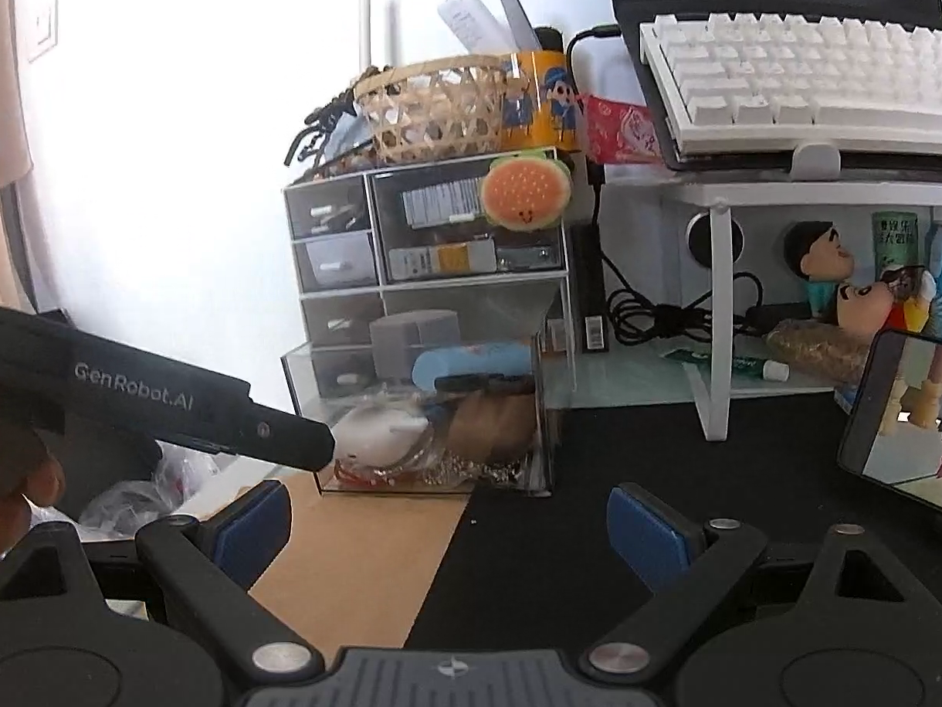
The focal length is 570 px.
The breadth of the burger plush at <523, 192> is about 61 mm.
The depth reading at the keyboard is 258 mm.
